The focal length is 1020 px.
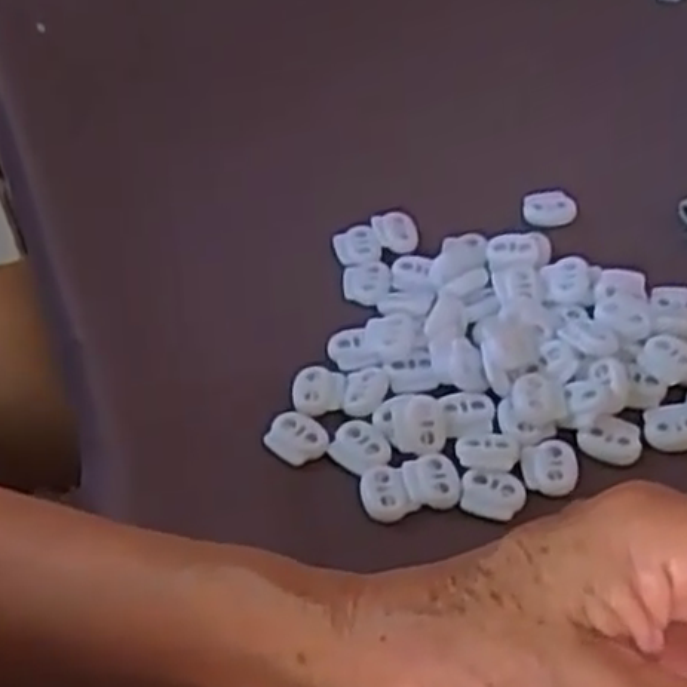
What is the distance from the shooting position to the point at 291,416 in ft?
1.230

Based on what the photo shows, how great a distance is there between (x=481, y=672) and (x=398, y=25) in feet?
2.416

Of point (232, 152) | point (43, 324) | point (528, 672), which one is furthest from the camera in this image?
point (232, 152)

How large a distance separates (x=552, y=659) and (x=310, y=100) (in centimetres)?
73.3

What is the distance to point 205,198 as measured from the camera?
3.045 ft

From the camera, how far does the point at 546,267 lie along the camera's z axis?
16.66 inches

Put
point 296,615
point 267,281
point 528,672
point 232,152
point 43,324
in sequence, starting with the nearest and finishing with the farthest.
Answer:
point 528,672
point 296,615
point 43,324
point 232,152
point 267,281

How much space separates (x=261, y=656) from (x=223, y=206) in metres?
0.727

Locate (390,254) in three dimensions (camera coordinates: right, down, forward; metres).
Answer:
(0.020, -0.037, 0.438)

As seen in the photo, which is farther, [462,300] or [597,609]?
[462,300]

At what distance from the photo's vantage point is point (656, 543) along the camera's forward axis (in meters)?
0.222

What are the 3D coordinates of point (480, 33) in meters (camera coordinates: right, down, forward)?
(0.112, -0.254, 0.880)

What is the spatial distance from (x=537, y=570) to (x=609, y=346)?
0.181 metres

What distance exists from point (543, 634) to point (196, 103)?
0.724 m

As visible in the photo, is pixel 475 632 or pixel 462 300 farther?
pixel 462 300

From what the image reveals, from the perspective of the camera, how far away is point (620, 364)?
389mm

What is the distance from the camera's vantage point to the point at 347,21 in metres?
0.878

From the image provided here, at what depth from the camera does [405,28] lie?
34.60 inches

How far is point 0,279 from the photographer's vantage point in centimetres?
79.4

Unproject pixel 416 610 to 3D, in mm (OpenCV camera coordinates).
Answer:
(17, 61, 231)

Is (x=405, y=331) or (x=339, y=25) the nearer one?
(x=405, y=331)

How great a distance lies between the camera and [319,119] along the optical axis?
0.887m
